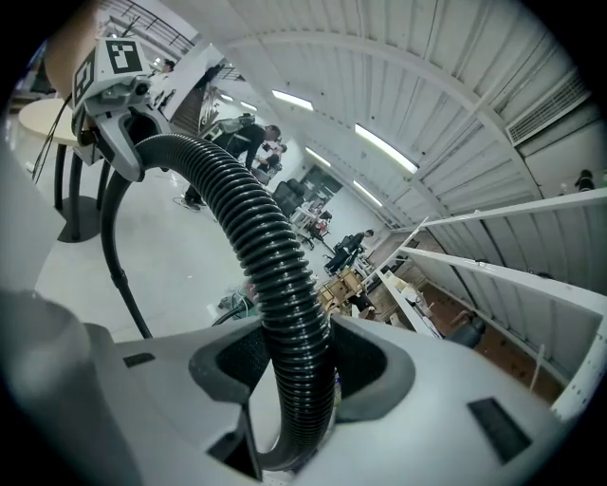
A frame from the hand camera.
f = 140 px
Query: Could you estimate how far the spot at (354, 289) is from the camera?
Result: The depth is 1.60 m.
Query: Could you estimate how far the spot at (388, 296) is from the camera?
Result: The depth is 2.16 m.
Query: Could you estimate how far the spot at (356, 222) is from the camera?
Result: The depth is 5.65 m.
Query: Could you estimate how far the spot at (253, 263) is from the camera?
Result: The depth is 0.08 m.
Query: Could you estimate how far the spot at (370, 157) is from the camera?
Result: The depth is 3.04 m.
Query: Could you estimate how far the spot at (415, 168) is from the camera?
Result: The depth is 1.61 m.
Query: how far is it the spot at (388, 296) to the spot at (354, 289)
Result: 1.09 m
